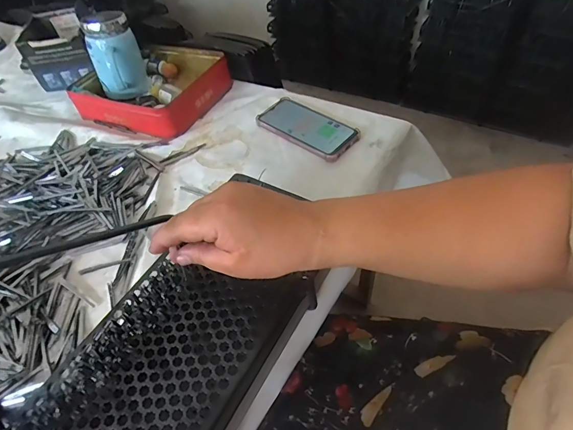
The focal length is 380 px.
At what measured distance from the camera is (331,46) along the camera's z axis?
149.2 cm

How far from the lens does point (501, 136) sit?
1392mm

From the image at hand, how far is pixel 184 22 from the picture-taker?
1921 millimetres

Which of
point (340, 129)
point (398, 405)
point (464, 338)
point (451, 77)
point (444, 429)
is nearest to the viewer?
point (444, 429)

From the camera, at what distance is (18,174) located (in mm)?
558

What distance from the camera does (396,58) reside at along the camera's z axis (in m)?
1.455

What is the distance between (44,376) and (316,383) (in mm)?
275

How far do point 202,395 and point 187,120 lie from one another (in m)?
0.484

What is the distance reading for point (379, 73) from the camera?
1579mm

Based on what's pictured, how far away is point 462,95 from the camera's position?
1448 mm

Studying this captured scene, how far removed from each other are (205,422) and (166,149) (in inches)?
17.20

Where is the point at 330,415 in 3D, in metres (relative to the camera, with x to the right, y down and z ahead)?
(0.043, 0.196, 0.370)

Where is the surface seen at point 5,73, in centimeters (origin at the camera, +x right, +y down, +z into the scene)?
(-63.7, -32.1, 86.4)

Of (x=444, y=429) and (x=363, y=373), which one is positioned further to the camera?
(x=363, y=373)

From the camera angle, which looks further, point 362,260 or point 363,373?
point 363,373

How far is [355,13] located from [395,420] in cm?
130.5

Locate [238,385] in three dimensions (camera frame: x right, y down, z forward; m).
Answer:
(-0.038, 0.136, 0.302)

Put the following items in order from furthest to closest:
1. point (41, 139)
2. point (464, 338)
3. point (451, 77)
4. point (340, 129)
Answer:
point (451, 77), point (41, 139), point (340, 129), point (464, 338)

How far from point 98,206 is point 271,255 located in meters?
0.340

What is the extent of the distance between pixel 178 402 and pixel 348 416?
0.167 metres

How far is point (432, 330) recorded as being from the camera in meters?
0.403

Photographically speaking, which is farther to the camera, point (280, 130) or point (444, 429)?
point (280, 130)

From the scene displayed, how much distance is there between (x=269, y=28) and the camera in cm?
156.6
